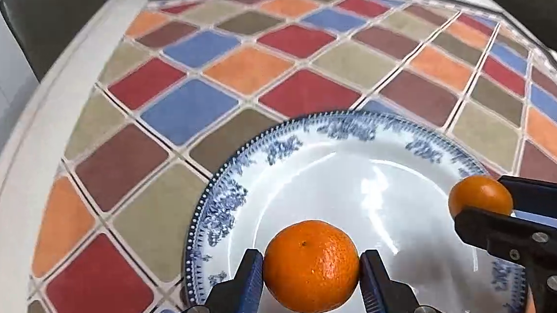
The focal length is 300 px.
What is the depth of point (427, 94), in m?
0.271
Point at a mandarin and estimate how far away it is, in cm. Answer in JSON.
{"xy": [310, 263], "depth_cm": 10.1}
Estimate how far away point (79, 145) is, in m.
0.208
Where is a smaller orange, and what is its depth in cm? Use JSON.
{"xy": [481, 192], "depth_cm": 13.1}
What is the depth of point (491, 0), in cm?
55.8
